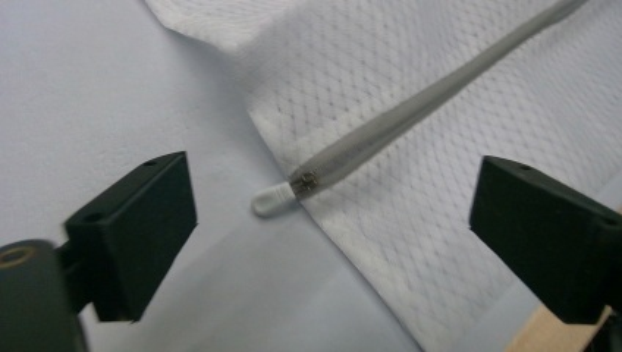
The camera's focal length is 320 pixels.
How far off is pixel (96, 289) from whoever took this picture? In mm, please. 66 mm
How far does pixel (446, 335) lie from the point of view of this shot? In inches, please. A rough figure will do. 5 in
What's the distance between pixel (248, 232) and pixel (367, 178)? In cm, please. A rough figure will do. 6 cm
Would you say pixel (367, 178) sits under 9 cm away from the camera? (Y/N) N
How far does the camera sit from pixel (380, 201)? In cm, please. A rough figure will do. 15 cm
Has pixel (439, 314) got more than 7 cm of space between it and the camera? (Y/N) Y
